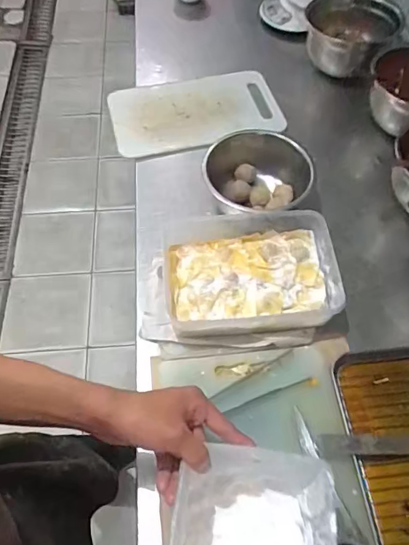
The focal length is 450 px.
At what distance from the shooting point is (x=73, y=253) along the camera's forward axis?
5.719ft

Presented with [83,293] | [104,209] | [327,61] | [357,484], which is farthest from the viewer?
[104,209]

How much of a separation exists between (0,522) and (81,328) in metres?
1.450

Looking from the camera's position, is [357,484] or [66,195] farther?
[66,195]

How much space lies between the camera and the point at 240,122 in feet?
2.953

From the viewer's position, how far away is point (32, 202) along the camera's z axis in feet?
6.094

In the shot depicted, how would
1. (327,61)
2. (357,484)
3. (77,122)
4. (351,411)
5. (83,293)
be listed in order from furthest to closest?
1. (77,122)
2. (83,293)
3. (327,61)
4. (351,411)
5. (357,484)

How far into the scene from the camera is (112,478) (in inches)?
25.16

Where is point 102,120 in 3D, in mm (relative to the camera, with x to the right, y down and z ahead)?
(-462, -691, 2040)

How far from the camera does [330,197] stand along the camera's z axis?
78.3 cm

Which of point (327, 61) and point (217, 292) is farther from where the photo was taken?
point (327, 61)

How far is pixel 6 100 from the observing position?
82.45 inches

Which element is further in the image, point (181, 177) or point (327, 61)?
point (327, 61)

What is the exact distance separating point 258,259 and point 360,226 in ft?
0.738

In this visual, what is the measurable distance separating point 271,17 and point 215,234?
2.218ft

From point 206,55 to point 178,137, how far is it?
0.312 metres

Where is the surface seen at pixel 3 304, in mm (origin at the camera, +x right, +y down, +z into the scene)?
(-744, 121, 1663)

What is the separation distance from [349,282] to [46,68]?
2.167 meters

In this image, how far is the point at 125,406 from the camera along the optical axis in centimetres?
41.0

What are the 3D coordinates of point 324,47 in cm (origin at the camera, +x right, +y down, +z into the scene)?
(24.6, -46.3, 92.4)

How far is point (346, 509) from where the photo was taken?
504 millimetres

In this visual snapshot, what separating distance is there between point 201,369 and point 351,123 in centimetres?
60.9

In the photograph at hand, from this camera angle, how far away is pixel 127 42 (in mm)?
2432
